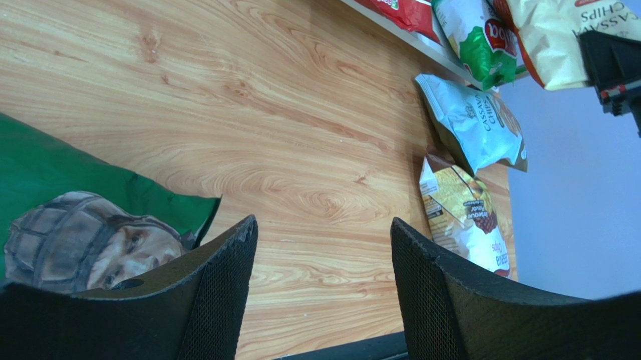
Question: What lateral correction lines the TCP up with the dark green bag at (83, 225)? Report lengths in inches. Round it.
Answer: 6 to the left

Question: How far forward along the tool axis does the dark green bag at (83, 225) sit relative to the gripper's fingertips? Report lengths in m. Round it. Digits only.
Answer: 0.02

